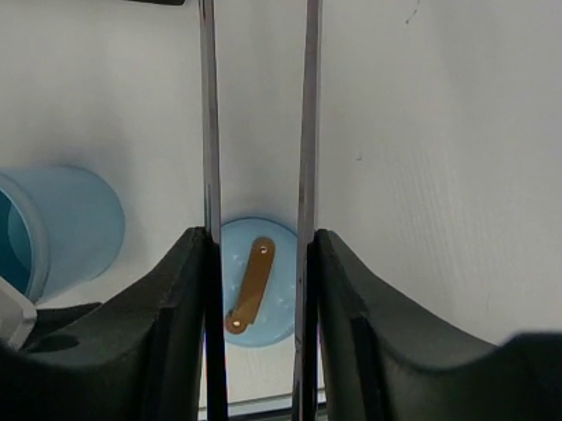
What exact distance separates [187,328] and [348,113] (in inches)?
14.38

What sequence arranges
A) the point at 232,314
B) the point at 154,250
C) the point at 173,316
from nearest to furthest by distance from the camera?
the point at 173,316 < the point at 232,314 < the point at 154,250

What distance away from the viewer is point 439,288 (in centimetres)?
46.0

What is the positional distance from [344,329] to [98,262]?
1.212 feet

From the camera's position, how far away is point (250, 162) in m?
0.46

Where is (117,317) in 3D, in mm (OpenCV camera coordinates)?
(-27, 17, 88)

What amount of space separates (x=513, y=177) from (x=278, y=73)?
0.21 m

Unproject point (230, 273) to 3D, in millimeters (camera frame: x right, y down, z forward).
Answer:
(-41, 51, 444)

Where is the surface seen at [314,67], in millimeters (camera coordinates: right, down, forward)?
(28, -121, 447)

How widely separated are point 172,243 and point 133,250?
0.114ft

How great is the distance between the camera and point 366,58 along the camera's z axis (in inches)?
17.59

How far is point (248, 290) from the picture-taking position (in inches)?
16.98

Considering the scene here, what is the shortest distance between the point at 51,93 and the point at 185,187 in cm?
14.6

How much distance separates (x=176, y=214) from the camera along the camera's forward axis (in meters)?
0.47

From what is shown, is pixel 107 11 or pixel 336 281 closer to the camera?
pixel 336 281

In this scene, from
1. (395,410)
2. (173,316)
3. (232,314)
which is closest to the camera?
(395,410)

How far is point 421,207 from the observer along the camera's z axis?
1.493ft

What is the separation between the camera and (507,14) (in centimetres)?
43.8

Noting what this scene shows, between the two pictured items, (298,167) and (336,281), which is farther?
(298,167)

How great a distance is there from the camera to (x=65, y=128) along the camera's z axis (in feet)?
1.52

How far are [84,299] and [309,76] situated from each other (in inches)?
10.93

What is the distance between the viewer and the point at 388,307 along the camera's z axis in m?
0.09

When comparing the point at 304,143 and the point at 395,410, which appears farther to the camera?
the point at 304,143
